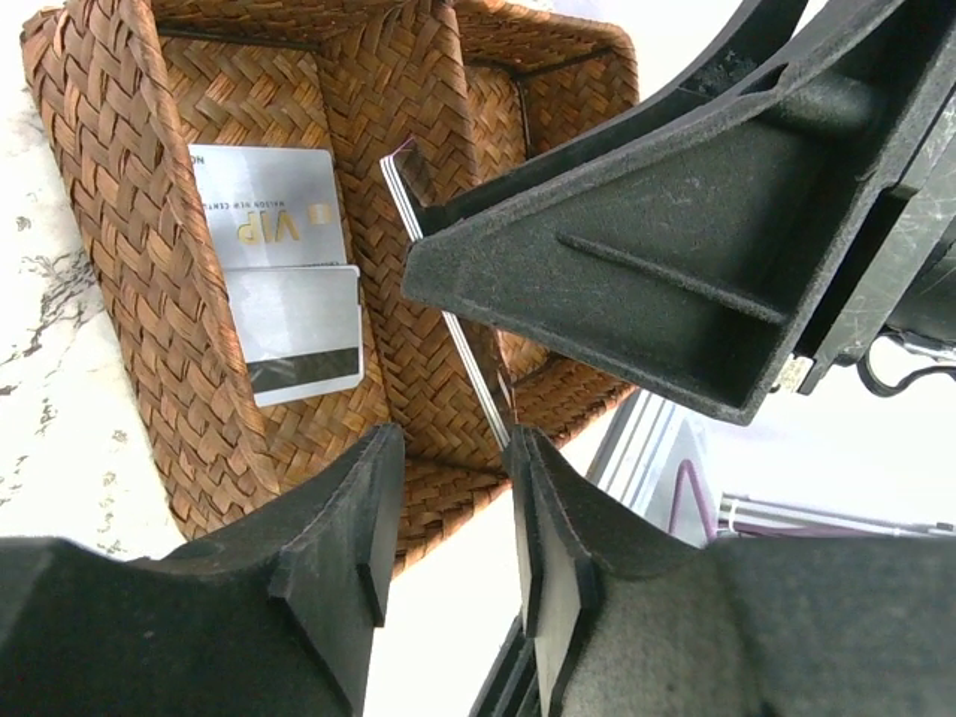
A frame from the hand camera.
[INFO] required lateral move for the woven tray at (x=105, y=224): Left.
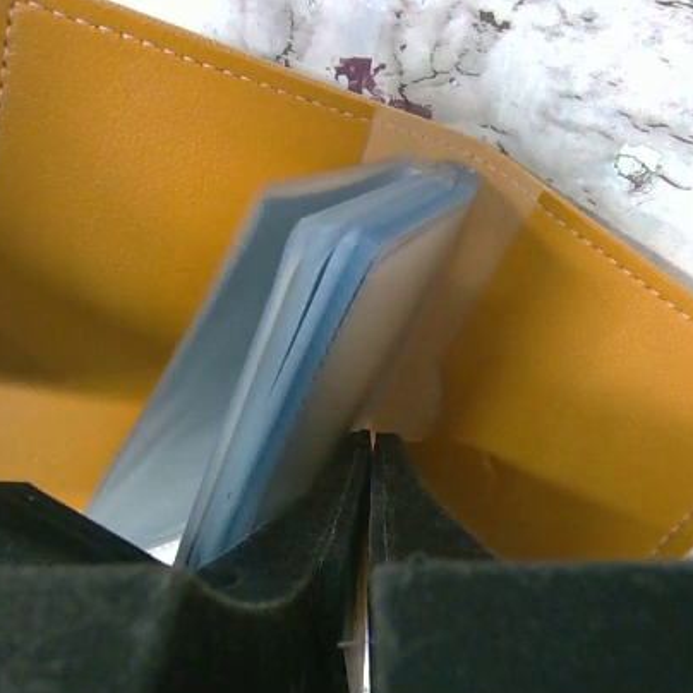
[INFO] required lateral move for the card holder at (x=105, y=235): Left.
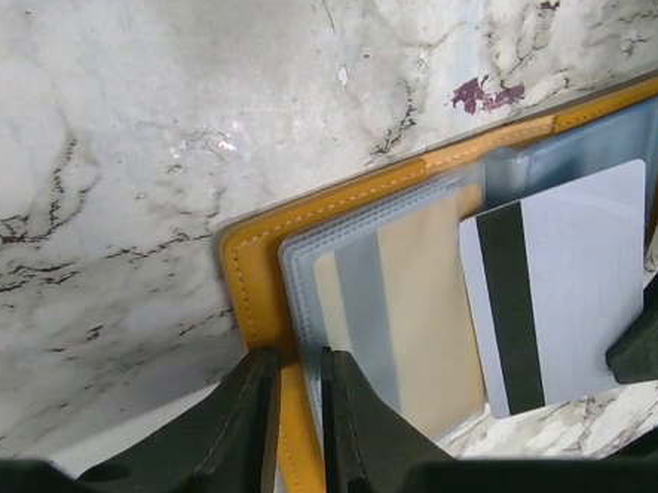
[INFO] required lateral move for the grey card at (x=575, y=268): Right.
